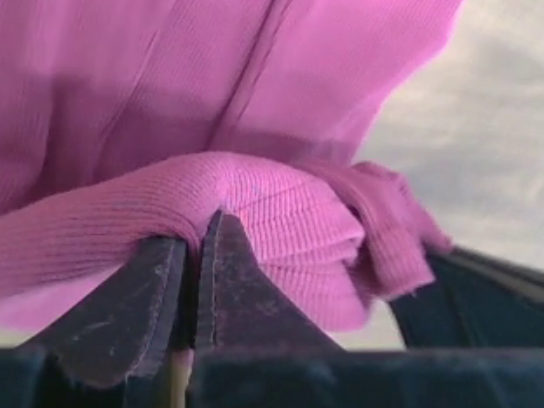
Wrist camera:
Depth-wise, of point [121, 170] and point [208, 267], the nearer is point [208, 267].
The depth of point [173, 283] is 10.0cm.
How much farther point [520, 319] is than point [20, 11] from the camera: 3.2cm.
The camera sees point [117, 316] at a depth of 8.7cm.
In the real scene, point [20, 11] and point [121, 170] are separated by 6.7cm, point to point.
